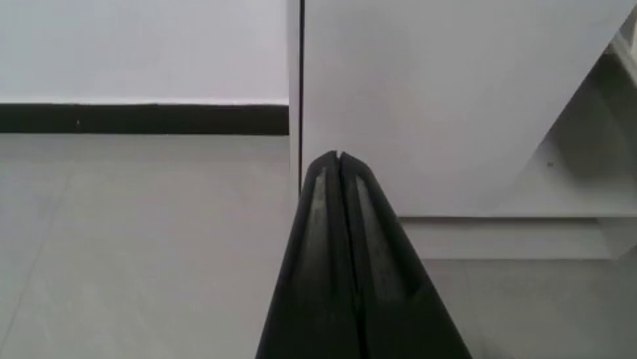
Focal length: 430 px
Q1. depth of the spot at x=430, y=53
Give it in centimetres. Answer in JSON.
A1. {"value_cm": 30.0}

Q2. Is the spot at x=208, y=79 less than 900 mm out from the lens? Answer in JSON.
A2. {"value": true}

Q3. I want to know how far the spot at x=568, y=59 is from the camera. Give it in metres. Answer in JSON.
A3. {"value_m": 0.307}

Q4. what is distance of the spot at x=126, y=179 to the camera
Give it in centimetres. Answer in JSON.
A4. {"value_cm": 60.8}

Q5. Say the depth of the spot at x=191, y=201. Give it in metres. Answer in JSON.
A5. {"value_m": 0.595}

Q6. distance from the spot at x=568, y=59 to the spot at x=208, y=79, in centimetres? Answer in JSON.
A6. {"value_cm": 43.6}

